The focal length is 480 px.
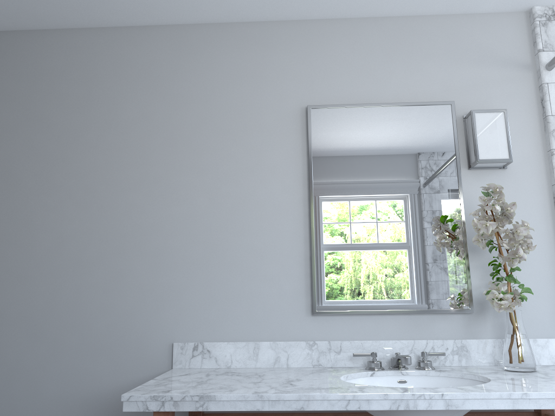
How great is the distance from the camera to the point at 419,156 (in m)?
2.22

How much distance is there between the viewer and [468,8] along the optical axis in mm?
2348

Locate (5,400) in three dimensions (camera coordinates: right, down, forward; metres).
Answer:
(-1.20, 0.84, 2.11)

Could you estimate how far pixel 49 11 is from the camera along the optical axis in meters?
2.32

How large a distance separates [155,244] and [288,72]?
1.05 metres

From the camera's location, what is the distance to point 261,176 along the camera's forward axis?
7.43ft

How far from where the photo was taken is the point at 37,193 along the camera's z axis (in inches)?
90.3

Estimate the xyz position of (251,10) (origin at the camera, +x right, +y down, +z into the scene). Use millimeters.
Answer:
(-125, -960, 2336)

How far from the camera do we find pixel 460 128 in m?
2.27

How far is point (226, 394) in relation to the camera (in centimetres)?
147

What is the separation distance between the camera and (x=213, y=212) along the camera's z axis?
88.2 inches

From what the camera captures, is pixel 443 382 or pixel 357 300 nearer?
pixel 443 382

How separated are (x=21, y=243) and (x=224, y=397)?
1361mm

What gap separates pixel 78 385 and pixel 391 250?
4.93ft

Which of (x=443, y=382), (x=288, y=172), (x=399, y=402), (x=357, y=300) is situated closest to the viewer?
(x=399, y=402)

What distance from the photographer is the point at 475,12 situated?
2.38m

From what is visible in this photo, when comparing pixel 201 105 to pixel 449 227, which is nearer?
pixel 449 227

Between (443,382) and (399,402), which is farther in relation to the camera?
(443,382)

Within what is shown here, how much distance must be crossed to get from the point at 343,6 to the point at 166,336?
1752 millimetres

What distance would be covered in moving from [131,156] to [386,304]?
53.8 inches

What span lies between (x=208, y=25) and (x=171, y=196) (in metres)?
0.90

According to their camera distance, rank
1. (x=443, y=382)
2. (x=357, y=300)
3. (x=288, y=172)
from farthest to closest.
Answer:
(x=288, y=172) > (x=357, y=300) > (x=443, y=382)

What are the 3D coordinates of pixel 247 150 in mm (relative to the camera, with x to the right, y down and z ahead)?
(-141, -273, 2292)
